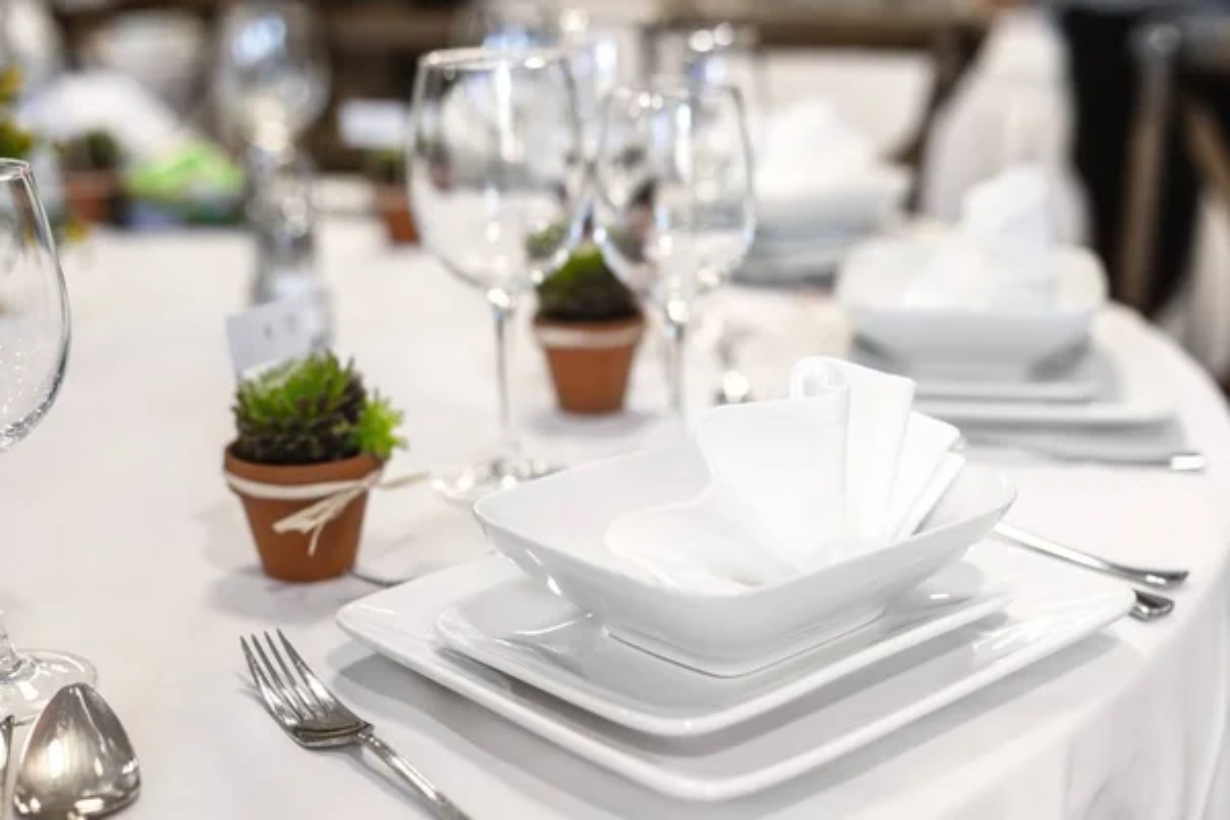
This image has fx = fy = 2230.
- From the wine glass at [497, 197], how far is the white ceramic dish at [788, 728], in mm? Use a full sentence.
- The Euclidean distance from the wine glass at [497, 197] to the white ceramic dish at [788, 728] measures 448 millimeters.
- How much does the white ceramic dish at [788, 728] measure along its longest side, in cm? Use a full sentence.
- The longest visible dimension of the white ceramic dish at [788, 728] is 32.6 centimeters.
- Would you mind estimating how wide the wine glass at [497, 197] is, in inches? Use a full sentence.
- The width across the wine glass at [497, 197] works out to 3.8 inches.
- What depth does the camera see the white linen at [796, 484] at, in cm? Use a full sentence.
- Measured from the camera, the white linen at [796, 484] is 93.0 centimeters away.
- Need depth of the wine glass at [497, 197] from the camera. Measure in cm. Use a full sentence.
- From where the picture was taken, the wine glass at [497, 197] is about 125.0 centimeters away.
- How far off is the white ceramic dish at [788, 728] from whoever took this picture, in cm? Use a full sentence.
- From where the picture was taken, the white ceramic dish at [788, 728] is about 90.3 centimeters away.
